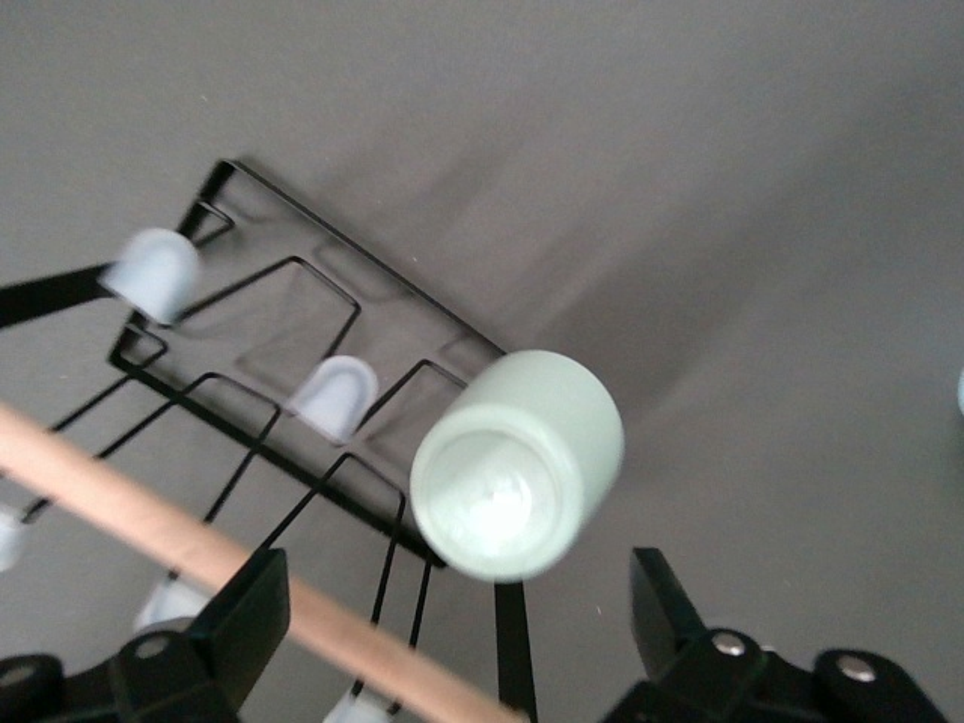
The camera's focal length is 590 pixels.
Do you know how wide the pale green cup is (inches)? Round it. Roughly 2 inches
